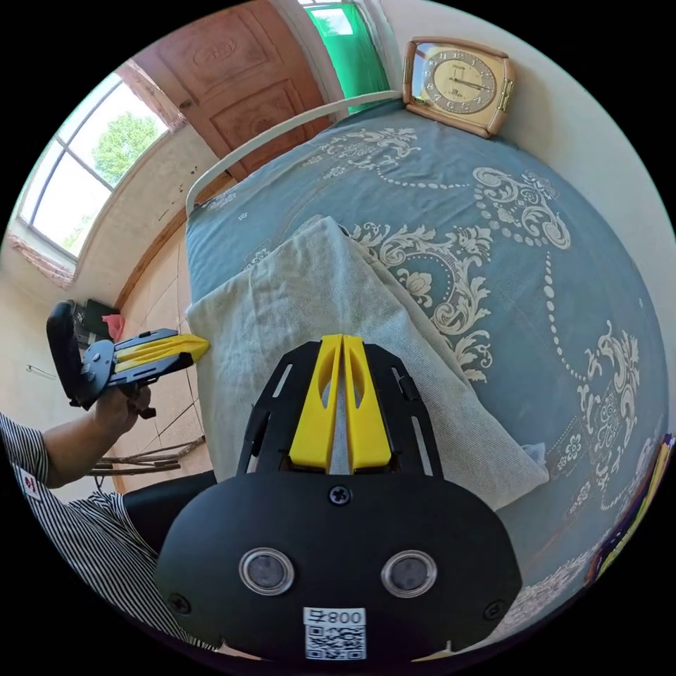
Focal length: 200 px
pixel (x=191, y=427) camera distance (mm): 1071
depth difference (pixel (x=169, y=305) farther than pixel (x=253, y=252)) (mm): 1157
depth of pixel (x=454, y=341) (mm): 239
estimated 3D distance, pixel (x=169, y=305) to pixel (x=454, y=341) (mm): 2319
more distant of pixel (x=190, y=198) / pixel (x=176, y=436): pixel (x=176, y=436)
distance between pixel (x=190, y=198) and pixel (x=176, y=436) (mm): 1540
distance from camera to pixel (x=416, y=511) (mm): 41
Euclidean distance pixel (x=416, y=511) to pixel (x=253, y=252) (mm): 458
